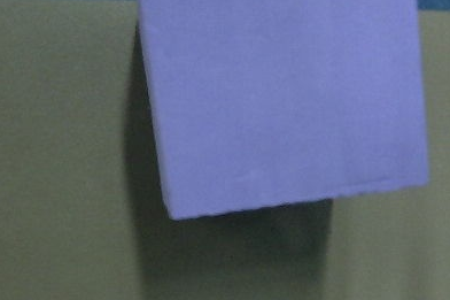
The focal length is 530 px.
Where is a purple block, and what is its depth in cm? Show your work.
Location: (282, 58)
Opposite edges: (148, 85), (420, 66)
Size in pixels = √((420 - 148)² + (85 - 66)²) = 273 px
Real size ≈ 6.0 cm
Distance from the camera = focal length × real size / size in pixels = 530 × 6.0 / 273 = 11.6 cm
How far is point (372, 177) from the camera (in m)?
0.120
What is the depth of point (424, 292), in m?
0.189
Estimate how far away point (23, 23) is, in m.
0.164
